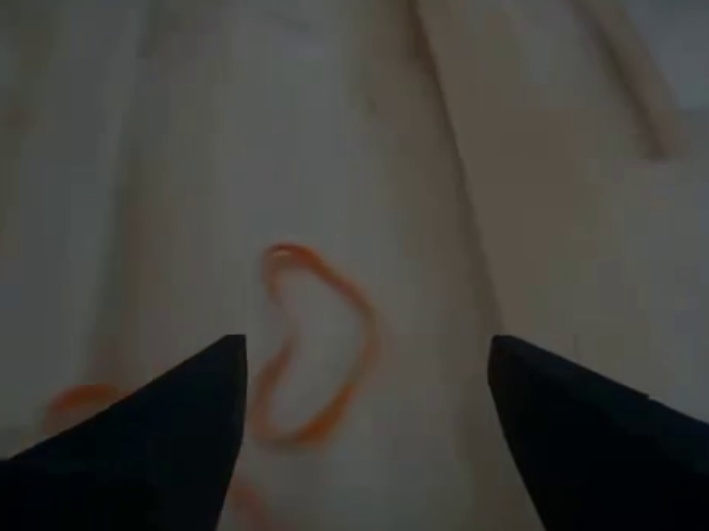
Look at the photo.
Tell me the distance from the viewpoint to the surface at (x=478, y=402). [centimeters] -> About 16 cm
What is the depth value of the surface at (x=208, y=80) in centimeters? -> About 23 cm
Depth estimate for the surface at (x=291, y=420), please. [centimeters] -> About 16 cm
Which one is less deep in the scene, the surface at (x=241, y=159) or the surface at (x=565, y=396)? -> The surface at (x=565, y=396)
